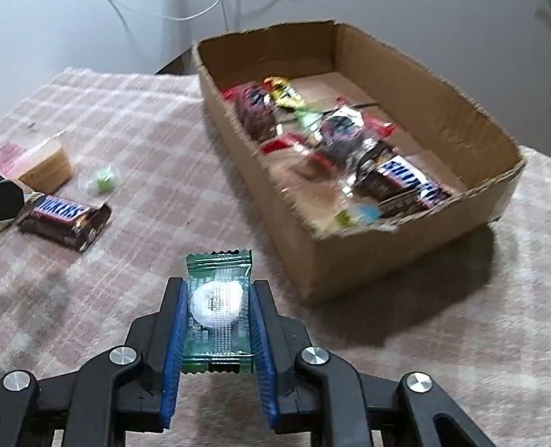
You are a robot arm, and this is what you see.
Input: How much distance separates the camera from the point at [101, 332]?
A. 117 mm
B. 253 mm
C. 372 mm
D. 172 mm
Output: D
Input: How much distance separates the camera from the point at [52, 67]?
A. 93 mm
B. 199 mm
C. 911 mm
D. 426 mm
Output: D
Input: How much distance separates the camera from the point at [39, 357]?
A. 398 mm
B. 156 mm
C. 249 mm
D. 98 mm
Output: B
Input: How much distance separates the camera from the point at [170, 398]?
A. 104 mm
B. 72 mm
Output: B
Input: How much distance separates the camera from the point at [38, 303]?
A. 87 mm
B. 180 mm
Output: B
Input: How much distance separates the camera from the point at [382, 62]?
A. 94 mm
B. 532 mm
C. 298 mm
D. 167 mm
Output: C
